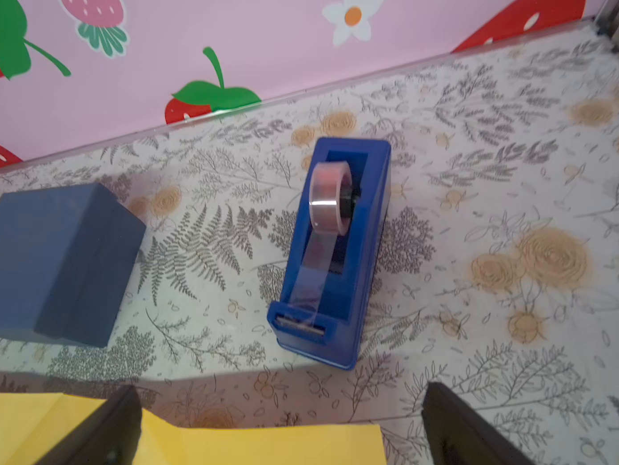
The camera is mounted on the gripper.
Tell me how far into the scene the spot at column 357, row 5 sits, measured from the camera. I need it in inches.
Its depth is about 13.1 inches.
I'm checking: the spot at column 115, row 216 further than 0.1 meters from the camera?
Yes.
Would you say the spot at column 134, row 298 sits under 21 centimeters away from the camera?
No.
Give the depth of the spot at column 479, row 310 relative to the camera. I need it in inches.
9.1 inches from the camera.
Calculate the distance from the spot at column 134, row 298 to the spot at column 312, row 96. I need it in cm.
Around 30.0 centimeters, point to point.
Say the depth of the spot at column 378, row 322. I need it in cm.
That's 23.8 centimeters.
